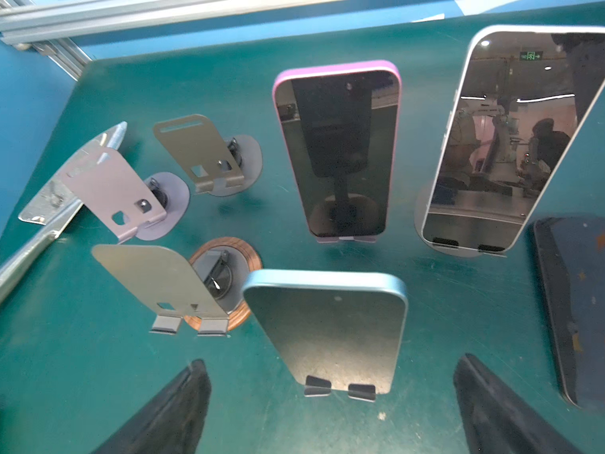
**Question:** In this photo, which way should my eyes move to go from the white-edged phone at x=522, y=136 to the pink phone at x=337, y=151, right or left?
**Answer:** left

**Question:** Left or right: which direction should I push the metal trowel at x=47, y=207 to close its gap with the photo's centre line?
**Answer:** right

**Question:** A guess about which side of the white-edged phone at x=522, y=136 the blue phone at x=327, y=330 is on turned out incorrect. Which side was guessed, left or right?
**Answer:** right

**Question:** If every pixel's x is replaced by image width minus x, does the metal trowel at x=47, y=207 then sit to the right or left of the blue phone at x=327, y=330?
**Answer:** right

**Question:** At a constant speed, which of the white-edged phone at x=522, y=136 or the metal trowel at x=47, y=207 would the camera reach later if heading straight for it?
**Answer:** the metal trowel

